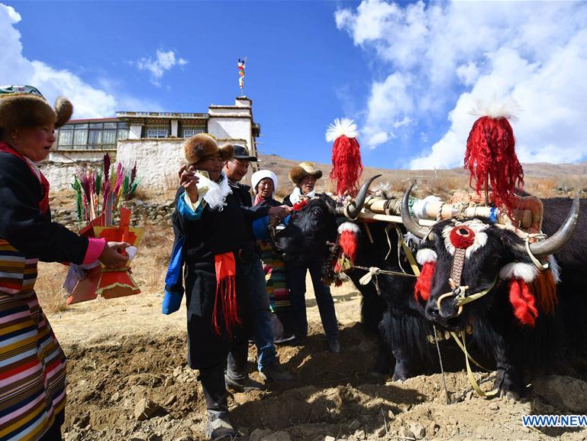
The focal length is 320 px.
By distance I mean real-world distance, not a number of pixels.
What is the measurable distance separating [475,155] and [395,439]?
77.5 inches

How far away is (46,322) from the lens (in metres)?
1.75

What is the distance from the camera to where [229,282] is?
7.22ft

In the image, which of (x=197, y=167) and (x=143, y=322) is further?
(x=143, y=322)

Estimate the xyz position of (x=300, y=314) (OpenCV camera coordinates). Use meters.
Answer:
(0.09, 1.11, 3.81)

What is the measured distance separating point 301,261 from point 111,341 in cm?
223

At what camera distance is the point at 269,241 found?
3.53 meters

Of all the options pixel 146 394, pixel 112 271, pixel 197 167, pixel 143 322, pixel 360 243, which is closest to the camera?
pixel 112 271

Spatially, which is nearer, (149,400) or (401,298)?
(149,400)

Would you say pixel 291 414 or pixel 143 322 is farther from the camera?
pixel 143 322

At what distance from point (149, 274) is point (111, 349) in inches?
191

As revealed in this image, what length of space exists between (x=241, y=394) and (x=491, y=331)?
213 cm

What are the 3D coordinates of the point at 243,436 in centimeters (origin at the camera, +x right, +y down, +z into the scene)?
(-33, 145, 218)

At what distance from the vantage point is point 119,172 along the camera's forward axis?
8.03 feet

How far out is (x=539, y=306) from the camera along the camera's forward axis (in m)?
2.22

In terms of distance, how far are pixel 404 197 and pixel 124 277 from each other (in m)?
2.12

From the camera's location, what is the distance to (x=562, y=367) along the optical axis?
2.63m

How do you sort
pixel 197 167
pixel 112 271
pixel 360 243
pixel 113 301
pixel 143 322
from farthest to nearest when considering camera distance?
pixel 113 301 > pixel 143 322 > pixel 360 243 > pixel 197 167 > pixel 112 271

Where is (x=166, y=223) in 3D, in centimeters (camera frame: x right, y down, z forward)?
(-508, 12, 1303)

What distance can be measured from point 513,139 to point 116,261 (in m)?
2.59

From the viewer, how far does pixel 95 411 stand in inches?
99.3

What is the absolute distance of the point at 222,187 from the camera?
2245 millimetres

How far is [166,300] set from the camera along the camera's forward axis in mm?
2254
